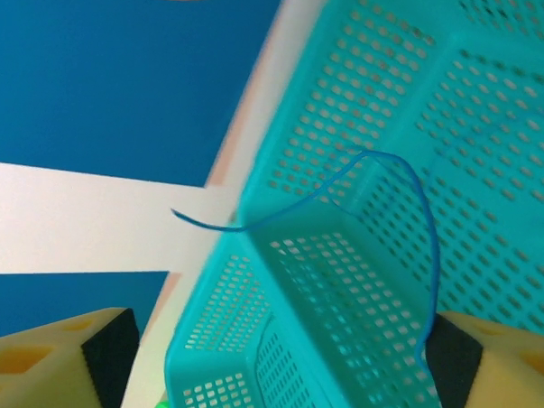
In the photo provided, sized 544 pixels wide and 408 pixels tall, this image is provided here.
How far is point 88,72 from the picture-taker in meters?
0.245

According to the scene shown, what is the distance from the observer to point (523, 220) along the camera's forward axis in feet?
0.744

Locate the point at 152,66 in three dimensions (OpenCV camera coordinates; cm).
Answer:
(-8.7, -10.1, 25.8)

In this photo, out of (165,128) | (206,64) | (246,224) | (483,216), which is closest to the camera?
(483,216)

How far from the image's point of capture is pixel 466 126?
0.263 meters

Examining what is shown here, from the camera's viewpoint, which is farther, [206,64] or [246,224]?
[246,224]

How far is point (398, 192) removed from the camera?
0.306 metres

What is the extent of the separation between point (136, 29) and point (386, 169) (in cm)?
22.7

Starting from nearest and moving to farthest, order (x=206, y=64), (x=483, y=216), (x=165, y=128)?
1. (x=483, y=216)
2. (x=206, y=64)
3. (x=165, y=128)

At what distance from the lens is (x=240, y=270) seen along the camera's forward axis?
383 mm

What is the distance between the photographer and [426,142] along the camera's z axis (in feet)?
0.947

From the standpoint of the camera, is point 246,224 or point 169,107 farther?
point 246,224

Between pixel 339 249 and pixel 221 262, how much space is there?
12.6 cm

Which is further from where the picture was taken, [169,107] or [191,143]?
[191,143]

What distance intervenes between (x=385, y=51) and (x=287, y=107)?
8.8 cm

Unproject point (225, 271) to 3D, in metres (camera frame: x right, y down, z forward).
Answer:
(-0.050, 0.071, 0.380)

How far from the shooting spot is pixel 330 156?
31.4 centimetres

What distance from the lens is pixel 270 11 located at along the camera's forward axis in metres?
0.264

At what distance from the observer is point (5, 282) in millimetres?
334

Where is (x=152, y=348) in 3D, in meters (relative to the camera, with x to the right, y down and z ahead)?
(-0.169, 0.204, 0.503)

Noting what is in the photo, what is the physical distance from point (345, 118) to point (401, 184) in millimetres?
74

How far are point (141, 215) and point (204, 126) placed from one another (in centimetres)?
10.9

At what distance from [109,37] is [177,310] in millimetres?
342
